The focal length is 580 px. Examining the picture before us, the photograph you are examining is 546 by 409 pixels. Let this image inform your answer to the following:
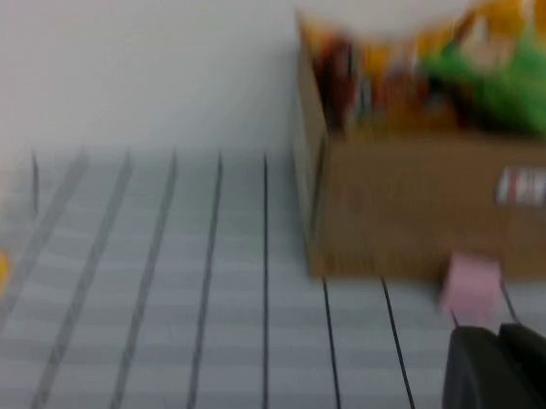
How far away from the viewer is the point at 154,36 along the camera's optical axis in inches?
22.66

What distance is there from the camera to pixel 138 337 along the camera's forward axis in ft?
1.440

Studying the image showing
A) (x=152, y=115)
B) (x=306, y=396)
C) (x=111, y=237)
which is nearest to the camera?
(x=306, y=396)

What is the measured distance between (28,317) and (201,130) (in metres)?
0.274

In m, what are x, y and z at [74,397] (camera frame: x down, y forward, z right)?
(0.131, 0.392, -0.135)

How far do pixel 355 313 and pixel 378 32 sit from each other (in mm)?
281

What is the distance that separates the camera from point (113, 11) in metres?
0.562

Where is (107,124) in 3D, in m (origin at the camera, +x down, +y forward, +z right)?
(-0.087, 0.630, -0.178)

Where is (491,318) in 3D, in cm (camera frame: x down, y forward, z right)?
(9.0, 46.0, 17.3)

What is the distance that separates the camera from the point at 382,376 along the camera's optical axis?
411mm

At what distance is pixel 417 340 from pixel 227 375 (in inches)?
5.78

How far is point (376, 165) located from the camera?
412 mm

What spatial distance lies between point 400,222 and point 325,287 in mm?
92

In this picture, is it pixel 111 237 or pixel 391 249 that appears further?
pixel 111 237

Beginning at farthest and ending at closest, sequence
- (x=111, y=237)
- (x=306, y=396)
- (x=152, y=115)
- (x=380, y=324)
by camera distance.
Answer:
(x=152, y=115), (x=111, y=237), (x=380, y=324), (x=306, y=396)

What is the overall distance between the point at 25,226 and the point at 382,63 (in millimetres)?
372

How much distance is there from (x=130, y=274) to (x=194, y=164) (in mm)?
195

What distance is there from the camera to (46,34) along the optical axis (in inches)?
22.63

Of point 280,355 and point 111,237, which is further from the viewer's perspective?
point 111,237

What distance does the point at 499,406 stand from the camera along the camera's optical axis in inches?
3.20

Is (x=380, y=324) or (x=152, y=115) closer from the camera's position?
(x=380, y=324)

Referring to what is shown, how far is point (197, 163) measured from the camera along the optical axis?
2.170ft

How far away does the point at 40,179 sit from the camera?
63.0cm
